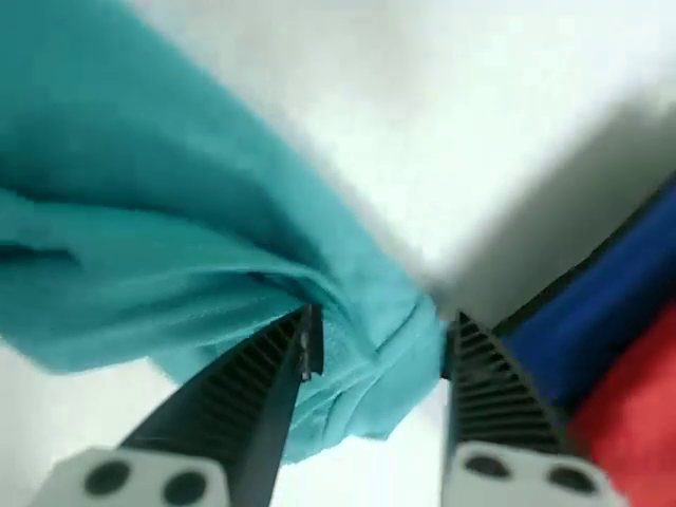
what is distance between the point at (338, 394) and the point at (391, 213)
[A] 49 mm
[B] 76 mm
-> [B] 76 mm
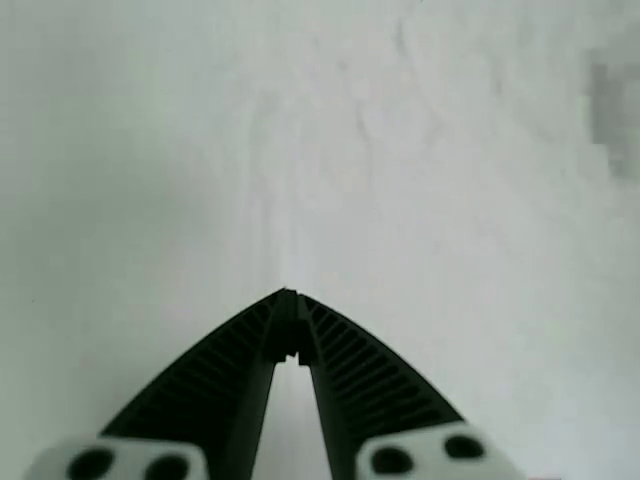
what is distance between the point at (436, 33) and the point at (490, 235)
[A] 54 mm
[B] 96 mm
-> [B] 96 mm
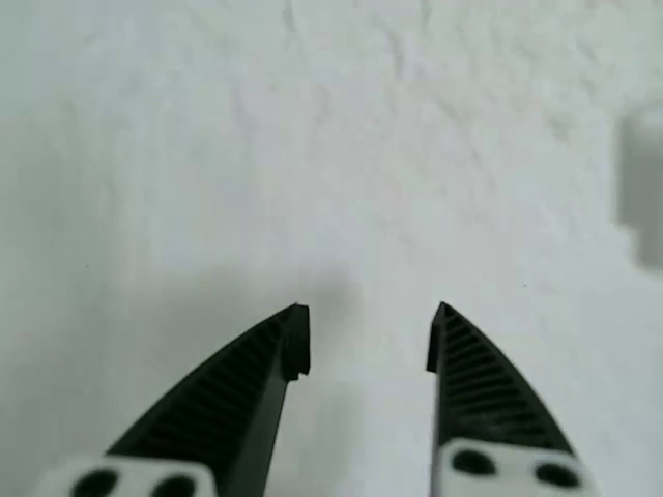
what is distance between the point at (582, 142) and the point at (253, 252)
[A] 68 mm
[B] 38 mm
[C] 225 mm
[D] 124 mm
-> [D] 124 mm
